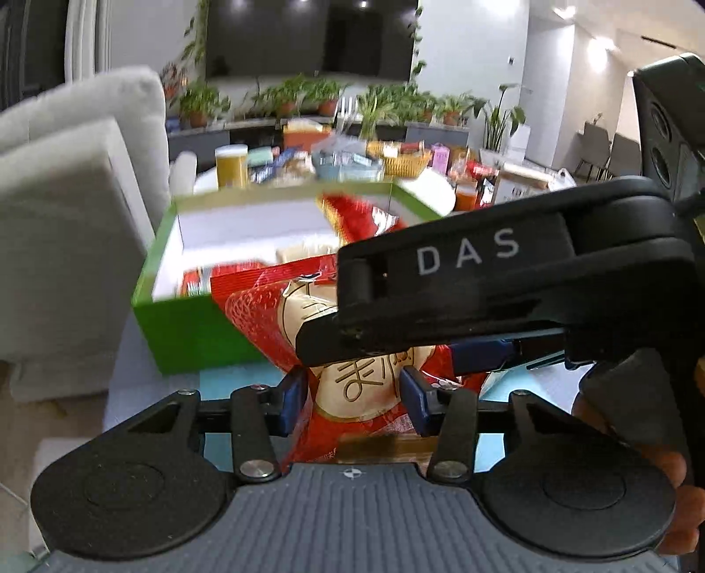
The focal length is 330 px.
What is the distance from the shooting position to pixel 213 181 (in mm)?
862

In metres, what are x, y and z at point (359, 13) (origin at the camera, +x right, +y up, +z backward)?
(0.057, 2.122, -1.817)

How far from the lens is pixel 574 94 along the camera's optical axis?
2.946 meters

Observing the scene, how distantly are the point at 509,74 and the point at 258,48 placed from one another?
2509 millimetres

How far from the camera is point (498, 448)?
0.187 metres

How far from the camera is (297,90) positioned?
6.470ft

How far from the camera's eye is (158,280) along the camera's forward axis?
0.784ft

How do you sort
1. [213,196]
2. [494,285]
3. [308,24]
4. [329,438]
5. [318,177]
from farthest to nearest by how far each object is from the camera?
1. [308,24]
2. [318,177]
3. [213,196]
4. [329,438]
5. [494,285]

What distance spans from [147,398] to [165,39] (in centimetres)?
245.6

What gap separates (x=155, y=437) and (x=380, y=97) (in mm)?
2718

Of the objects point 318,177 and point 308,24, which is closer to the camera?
point 318,177

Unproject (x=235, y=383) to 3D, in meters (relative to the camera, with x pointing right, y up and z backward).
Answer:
(-0.083, -0.063, -0.221)

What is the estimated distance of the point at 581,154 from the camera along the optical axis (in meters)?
3.306

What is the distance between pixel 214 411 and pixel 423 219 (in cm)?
31.5

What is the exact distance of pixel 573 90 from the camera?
2.917 m

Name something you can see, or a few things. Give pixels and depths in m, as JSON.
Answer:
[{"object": "yellow can", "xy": [231, 165], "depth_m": 0.740}, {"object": "red snack bag", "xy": [361, 388], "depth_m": 0.142}, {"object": "green box", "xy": [185, 326], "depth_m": 0.199}]

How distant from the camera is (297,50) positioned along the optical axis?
73.75 inches

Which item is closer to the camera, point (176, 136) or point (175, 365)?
point (175, 365)
